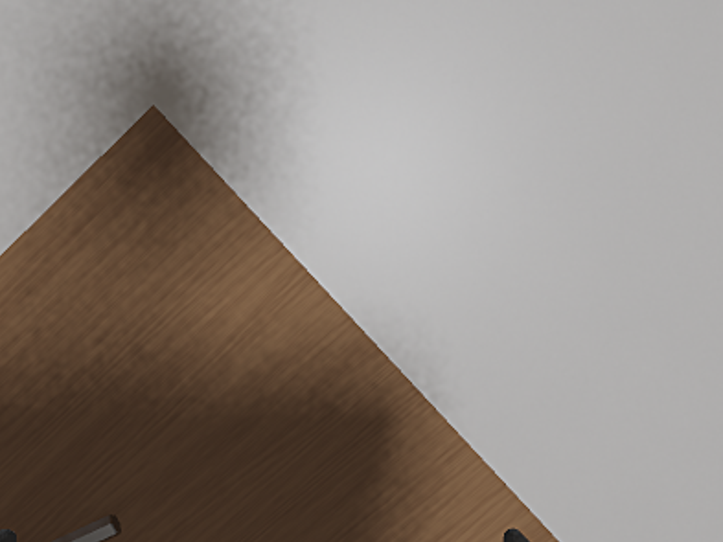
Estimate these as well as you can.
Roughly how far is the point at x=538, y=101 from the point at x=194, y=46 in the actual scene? approx. 10.3cm
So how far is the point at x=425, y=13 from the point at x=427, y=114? approx. 2.9cm
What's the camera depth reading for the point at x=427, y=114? approx. 25.0cm
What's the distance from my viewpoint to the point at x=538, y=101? approx. 25.2cm
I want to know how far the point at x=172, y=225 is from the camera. approx. 24.9cm
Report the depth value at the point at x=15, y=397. approx. 25.3cm
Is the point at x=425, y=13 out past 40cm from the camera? nope
